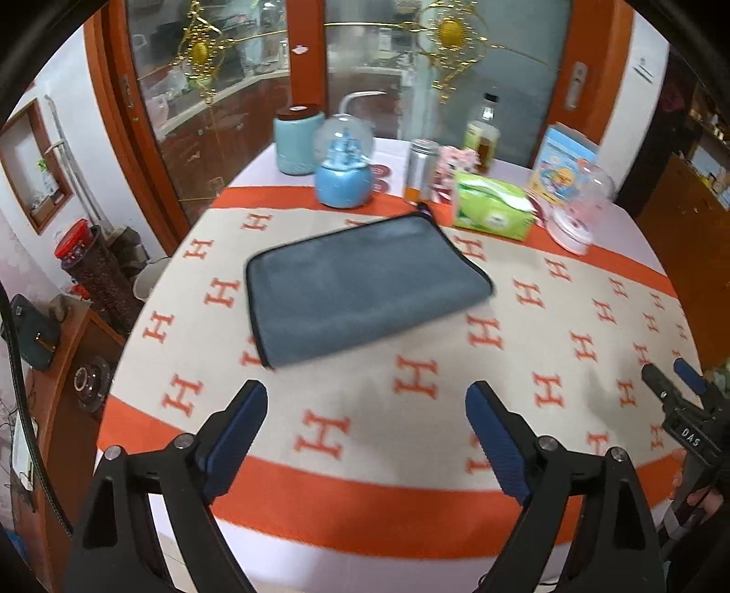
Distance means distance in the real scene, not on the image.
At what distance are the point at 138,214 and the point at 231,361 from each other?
1.207 metres

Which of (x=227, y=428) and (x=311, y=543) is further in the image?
(x=311, y=543)

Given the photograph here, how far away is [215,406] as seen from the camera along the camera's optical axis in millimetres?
267

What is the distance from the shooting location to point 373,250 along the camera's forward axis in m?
0.386

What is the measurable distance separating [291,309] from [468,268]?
23.5 centimetres

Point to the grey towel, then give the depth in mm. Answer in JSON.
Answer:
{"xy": [365, 283], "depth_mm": 350}

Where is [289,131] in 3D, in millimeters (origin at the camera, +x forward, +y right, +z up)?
(440, -140, 334)

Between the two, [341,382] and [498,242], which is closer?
[341,382]

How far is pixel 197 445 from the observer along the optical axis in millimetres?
67

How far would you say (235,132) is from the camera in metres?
0.722

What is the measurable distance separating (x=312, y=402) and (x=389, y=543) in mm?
167

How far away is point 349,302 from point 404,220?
0.179 m

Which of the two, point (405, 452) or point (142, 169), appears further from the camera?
point (142, 169)

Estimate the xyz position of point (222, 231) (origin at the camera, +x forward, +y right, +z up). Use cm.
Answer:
(42.4, -24.0, 13.3)

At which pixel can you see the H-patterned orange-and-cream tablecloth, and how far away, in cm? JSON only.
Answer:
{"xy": [411, 411], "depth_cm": 27.5}

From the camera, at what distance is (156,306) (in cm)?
33.7

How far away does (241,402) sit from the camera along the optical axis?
9.2cm

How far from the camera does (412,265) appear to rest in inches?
14.54

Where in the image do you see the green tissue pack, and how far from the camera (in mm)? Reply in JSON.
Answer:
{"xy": [493, 207], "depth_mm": 391}

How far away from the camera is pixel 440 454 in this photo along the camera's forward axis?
0.249 m
